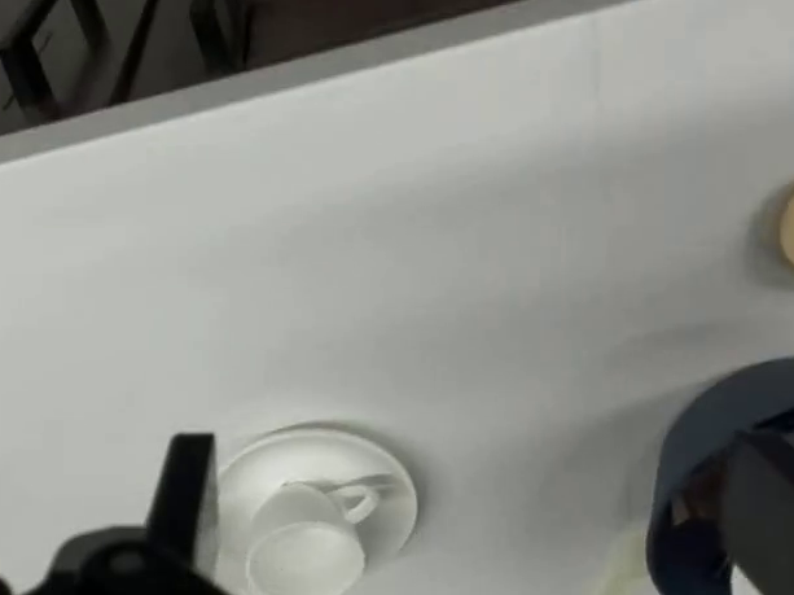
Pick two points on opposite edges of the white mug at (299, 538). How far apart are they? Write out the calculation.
Physical size ≈ 6.7 cm
Edges: (249, 527), (364, 552)
Size in pixels = √((364 - 249)² + (552 - 527)²) = 118 px
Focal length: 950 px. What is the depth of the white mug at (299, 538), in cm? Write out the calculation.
Depth = focal length · physical size / size in pixels = 950 · 6.7 / 118 = 53.9 cm
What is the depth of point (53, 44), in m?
0.603
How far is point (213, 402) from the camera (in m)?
0.503
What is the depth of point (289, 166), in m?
0.427
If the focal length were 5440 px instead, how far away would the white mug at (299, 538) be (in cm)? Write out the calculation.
Depth = focal length · physical size / size in pixels = 5440 · 6.7 / 118 = 308.9 cm
